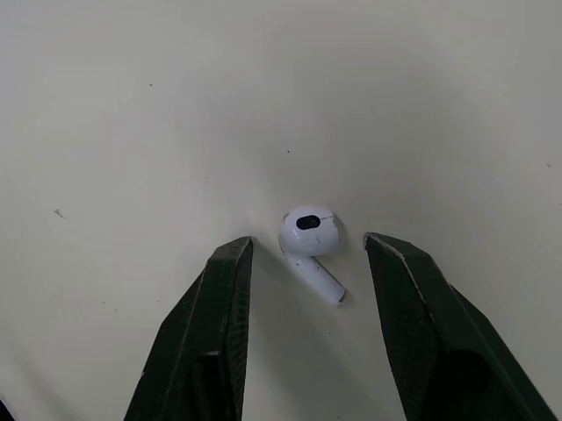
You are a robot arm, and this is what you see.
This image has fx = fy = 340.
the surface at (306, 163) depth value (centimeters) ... 10
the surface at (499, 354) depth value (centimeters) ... 6
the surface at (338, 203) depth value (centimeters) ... 10
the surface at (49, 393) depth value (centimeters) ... 10
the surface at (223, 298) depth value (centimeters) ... 7
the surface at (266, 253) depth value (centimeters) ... 10
